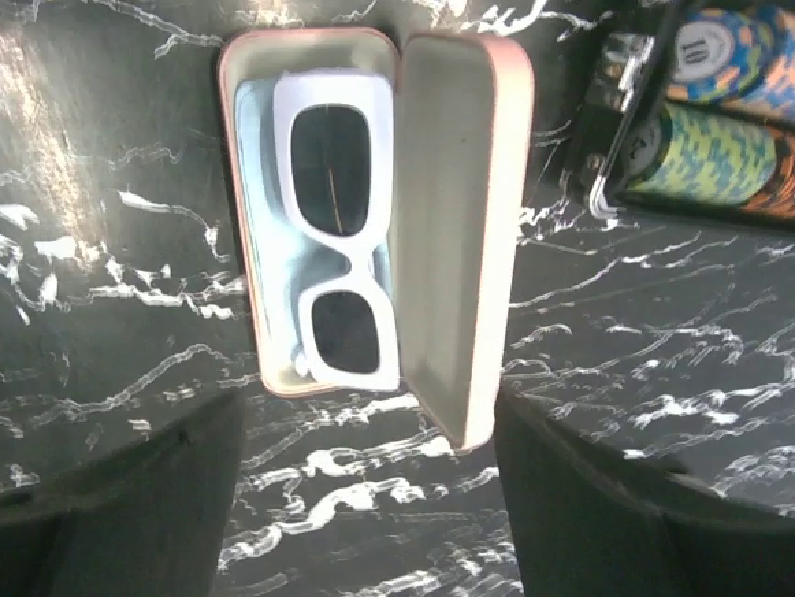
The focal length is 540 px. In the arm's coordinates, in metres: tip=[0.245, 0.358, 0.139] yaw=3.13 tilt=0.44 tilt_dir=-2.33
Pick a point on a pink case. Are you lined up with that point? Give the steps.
Pink case: at (465, 88)
Where the gripper would land: (293, 254)
Gap right in the picture ~ 0.053 m
Gap up in the picture ~ 0.073 m
Picture right, in the arm's axes = (cos(yaw), sin(yaw)) = (cos(3.13), sin(3.13)) = (-1.000, 0.012)
Picture up, in the arm's axes = (-sin(yaw), cos(yaw)) = (-0.012, -1.000)
Move = gap right * picture right + gap up * picture up = 0.053 * (-1.000, 0.012) + 0.073 * (-0.012, -1.000) = (-0.054, -0.072) m
Target = tip + move = (0.245, 0.358) + (-0.054, -0.072) = (0.191, 0.286) m
Distance to move = sqrt((-0.054)**2 + (-0.072)**2) = 0.090 m
Lined up (within 0.02 m)? 0.090 >= 0.02, so no
